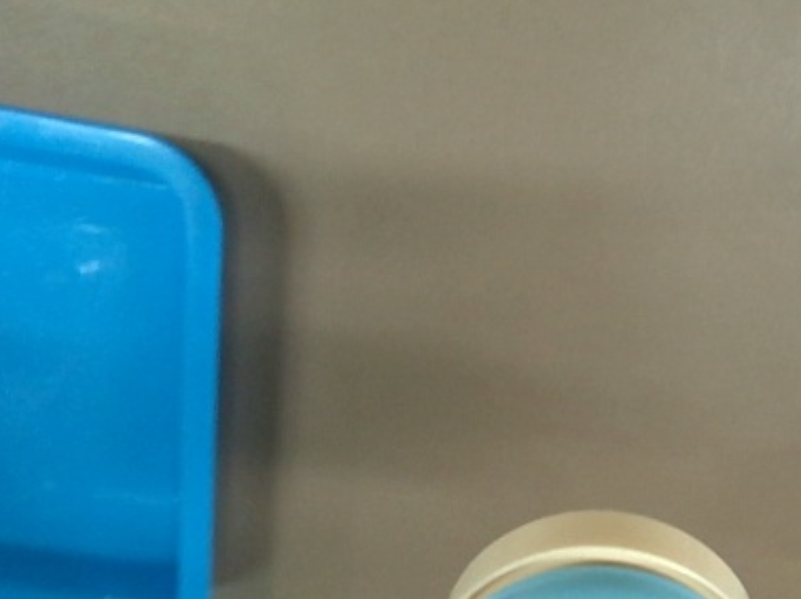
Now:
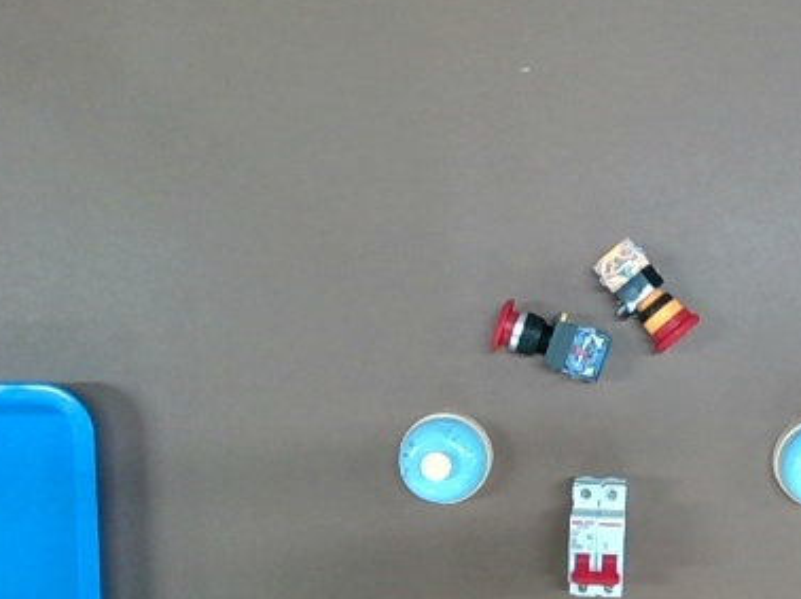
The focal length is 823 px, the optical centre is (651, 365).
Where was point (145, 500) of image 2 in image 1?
[280, 339]
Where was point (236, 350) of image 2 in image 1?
[449, 131]
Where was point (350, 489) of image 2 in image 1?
[591, 377]
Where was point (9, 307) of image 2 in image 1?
out of view
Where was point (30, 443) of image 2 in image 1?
[111, 222]
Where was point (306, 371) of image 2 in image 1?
[555, 186]
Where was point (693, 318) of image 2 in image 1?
out of view
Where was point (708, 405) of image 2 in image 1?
out of view
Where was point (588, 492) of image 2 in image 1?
out of view
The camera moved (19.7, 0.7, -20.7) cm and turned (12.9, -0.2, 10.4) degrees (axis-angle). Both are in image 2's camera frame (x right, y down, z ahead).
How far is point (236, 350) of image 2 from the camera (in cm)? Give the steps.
Match in image 1: (449, 131)
Lens distortion: small
Corrected for the turn = (449, 131) rotated by (-12.9, 0.2, -10.4) degrees = (437, 360)
Shift in x = 437 - 236 = 201 px
Pixels from centre = 437 - 651 = -214 px
Depth = (focal length * move right - pixels from centre * move ahead) / shift = (823 * 19.7 - (-214) * (-20.7)) / 201 = (16213.1 - 4429.8) / 201 = 11783.3 / 201 = 58.6 cm
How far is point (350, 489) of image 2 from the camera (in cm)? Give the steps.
Match in image 1: (591, 377)
Lens distortion: small
Corrected for the turn = (591, 377) rotated by (-12.9, 0.2, -10.4) degrees = (613, 576)
Shift in x = 613 - 350 = 263 px
Pixels from centre = 613 - 651 = -38 px
Depth = (focal length * move right - pixels from centre * move ahead) / shift = (823 * 19.7 - (-38) * (-20.7)) / 263 = (16213.1 - 786.6) / 263 = 15426.5 / 263 = 58.7 cm
